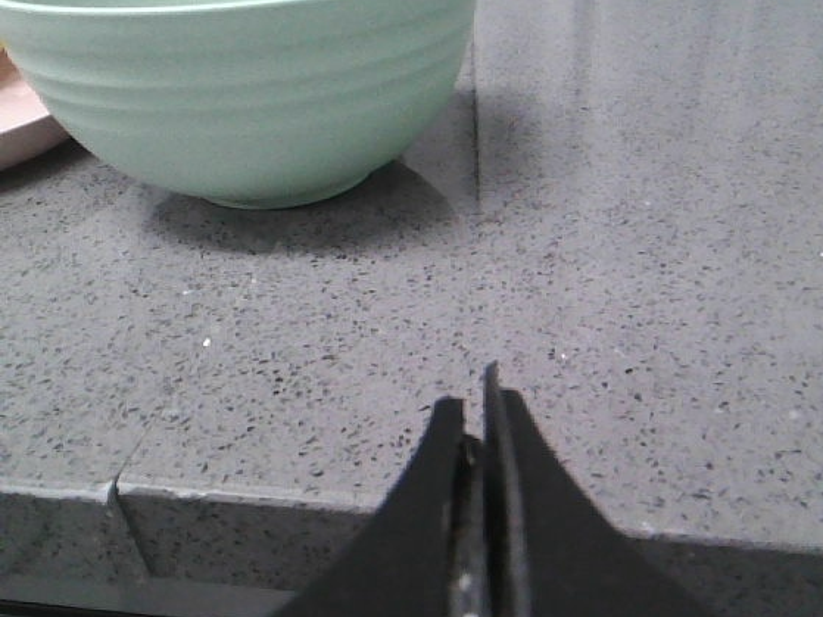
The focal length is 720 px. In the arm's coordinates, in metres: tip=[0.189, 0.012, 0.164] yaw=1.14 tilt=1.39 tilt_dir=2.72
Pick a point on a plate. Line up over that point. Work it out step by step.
Plate: pixel (31, 130)
Spot straight below the gripper: below the picture
Offset right in the picture ~ -0.198 m
Offset up in the picture ~ 0.224 m
Picture right, in the arm's axes = (cos(yaw), sin(yaw)) = (cos(1.14), sin(1.14)) = (0.418, 0.909)
Picture up, in the arm's axes = (-sin(yaw), cos(yaw)) = (-0.909, 0.418)
Move = offset right * picture right + offset up * picture up = -0.198 * (0.418, 0.909) + 0.224 * (-0.909, 0.418) = (-0.286, -0.086) m
New position = tip + move = (0.189, 0.012) + (-0.286, -0.086) = (-0.097, -0.074) m
Distance to move = sqrt((-0.286)**2 + (-0.086)**2) = 0.299 m
Lined up to begin with (within 0.02 m)? 0.299 >= 0.02, so no
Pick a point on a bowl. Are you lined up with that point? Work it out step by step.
Bowl: pixel (243, 62)
Spot straight below the gripper: below the picture
Offset right in the picture ~ -0.072 m
Offset up in the picture ~ 0.144 m
Picture right, in the arm's axes = (cos(yaw), sin(yaw)) = (cos(1.14), sin(1.14)) = (0.418, 0.909)
Picture up, in the arm's axes = (-sin(yaw), cos(yaw)) = (-0.909, 0.418)
Move = offset right * picture right + offset up * picture up = -0.072 * (0.418, 0.909) + 0.144 * (-0.909, 0.418) = (-0.161, -0.005) m
New position = tip + move = (0.189, 0.012) + (-0.161, -0.005) = (0.028, 0.007) m
Distance to move = sqrt((-0.161)**2 + (-0.005)**2) = 0.161 m
Lined up (within 0.02 m)? 0.161 >= 0.02, so no
